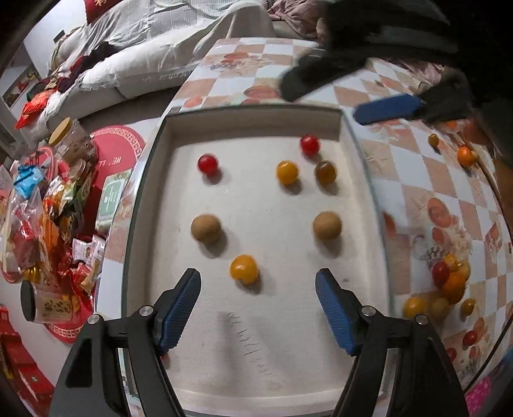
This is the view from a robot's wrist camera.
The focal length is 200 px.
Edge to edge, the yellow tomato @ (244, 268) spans 22 mm.
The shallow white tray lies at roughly 207 mm from the camera.
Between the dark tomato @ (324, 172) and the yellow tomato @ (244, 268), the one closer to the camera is the yellow tomato.
